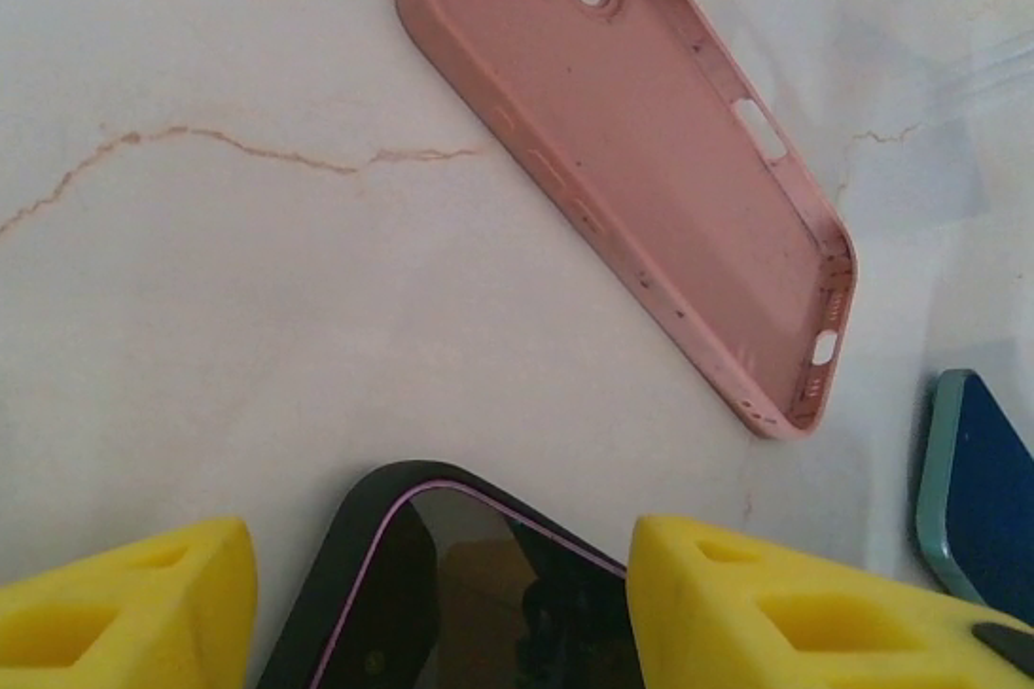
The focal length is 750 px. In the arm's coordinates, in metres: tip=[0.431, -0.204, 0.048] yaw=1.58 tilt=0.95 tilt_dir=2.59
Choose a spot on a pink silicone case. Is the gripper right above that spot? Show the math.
Pink silicone case: at (614, 97)
Spot straight below the gripper: (378, 550)
Error right in the picture ≈ 0.069 m
Error up in the picture ≈ 0.099 m
Picture right, in the arm's axes = (cos(yaw), sin(yaw)) = (cos(1.58), sin(1.58)) = (-0.009, 1.000)
Picture up, in the arm's axes = (-sin(yaw), cos(yaw)) = (-1.000, -0.009)
Move = error right × picture right + error up × picture up = 0.069 × (-0.009, 1.000) + 0.099 × (-1.000, -0.009) = (-0.100, 0.068) m
New position = tip + move = (0.431, -0.204) + (-0.100, 0.068) = (0.331, -0.136) m
Length of the move = √((-0.100)² + 0.068²) = 0.121 m
Lined up (within 0.02 m)? 0.121 ≥ 0.02, so no
